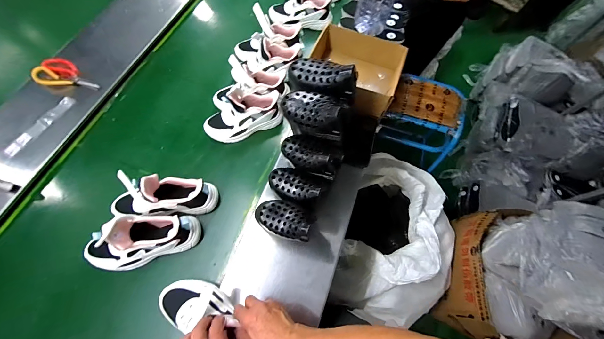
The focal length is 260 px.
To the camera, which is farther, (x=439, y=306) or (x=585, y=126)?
(x=585, y=126)

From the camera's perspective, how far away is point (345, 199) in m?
0.673

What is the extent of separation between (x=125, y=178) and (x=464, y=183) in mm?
1535

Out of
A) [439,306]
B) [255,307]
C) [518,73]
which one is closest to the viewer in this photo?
[255,307]

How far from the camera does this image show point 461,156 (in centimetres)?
152.4

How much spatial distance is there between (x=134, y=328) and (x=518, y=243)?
114.5cm

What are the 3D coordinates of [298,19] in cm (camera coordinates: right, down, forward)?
(-1.1, -54.2, 92.6)

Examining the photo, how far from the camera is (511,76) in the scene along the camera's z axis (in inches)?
55.97

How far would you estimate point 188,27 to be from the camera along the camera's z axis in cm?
100.7

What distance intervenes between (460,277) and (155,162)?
1120mm

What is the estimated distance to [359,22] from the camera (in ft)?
2.606

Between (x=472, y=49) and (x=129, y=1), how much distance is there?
2.331 meters

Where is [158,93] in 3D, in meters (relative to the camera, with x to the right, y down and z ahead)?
(-0.486, -0.256, 0.867)

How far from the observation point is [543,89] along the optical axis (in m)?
1.314

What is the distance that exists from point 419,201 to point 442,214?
105mm

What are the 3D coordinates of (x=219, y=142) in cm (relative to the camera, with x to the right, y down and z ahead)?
(-24.3, -8.0, 75.1)

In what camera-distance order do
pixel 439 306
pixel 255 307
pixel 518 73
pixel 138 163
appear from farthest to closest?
pixel 518 73 → pixel 439 306 → pixel 138 163 → pixel 255 307

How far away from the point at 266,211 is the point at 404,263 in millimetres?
615

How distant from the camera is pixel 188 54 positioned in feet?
3.304

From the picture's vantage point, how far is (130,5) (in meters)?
0.943

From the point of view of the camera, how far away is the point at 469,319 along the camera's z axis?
2.981 ft

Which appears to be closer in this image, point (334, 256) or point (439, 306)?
point (334, 256)

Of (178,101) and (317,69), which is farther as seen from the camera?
(178,101)
